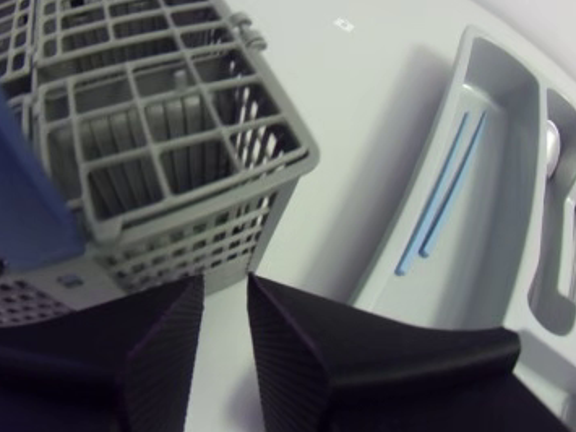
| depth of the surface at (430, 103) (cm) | 29.7 |
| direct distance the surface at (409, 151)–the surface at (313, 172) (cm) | 8.2 |
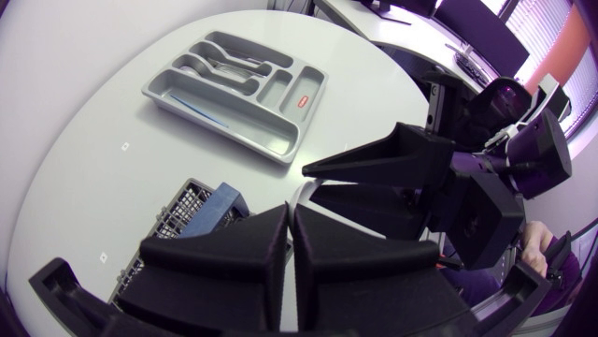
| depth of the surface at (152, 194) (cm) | 31.9 |
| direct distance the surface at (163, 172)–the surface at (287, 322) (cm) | 34.0 |
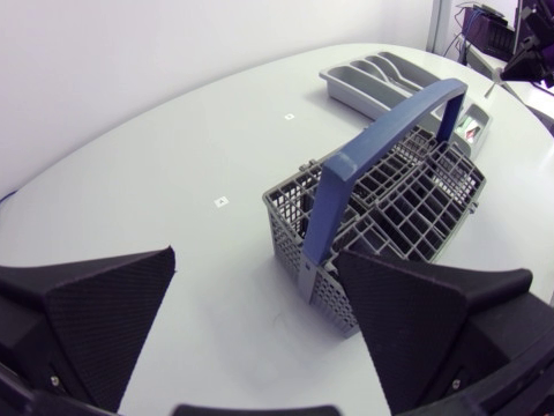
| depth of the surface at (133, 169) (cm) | 43.7 |
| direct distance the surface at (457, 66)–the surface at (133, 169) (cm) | 107.3 |
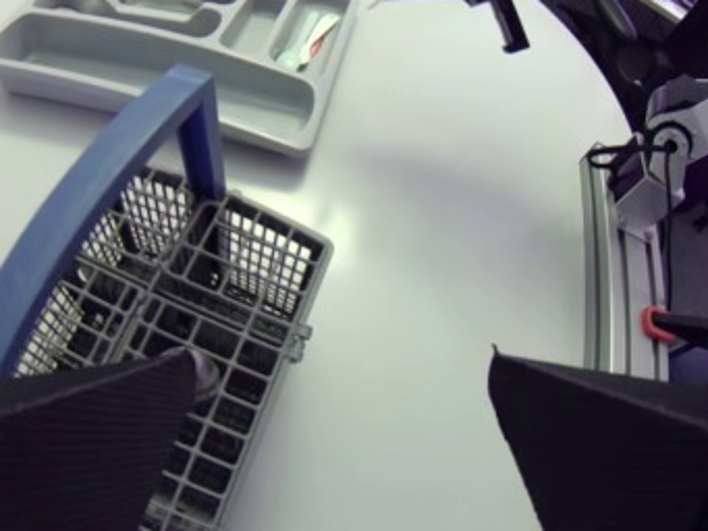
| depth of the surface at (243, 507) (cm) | 27.6 |
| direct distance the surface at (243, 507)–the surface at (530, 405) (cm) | 25.6 |
